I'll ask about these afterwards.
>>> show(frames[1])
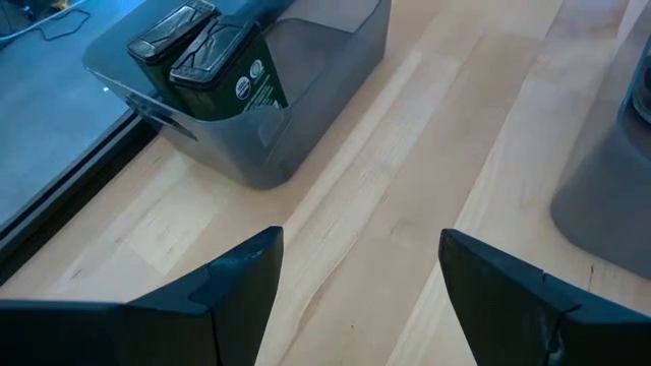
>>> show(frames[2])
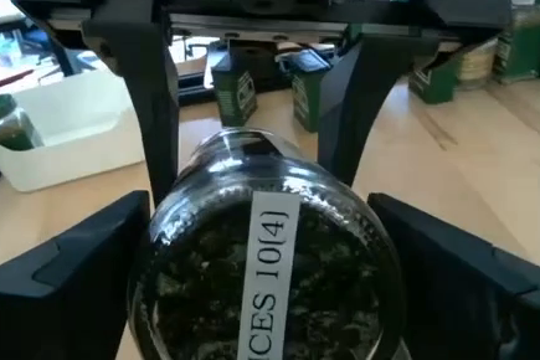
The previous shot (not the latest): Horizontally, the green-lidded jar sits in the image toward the left.
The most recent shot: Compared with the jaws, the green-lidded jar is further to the left in the image.
